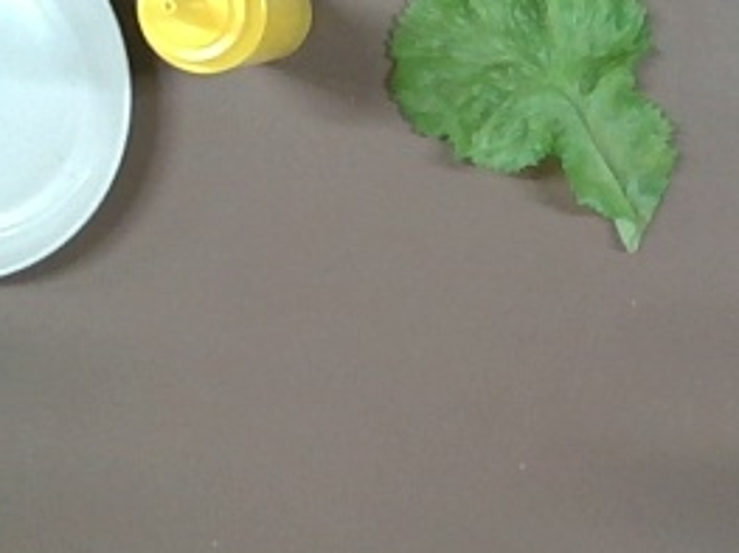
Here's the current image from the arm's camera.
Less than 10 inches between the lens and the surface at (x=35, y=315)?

No

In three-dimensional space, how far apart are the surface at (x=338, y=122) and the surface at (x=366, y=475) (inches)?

7.4 inches

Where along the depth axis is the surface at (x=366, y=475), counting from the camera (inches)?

23.0 inches

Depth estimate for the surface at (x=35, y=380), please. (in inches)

23.3 inches

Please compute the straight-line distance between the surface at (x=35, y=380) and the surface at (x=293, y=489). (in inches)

5.9 inches

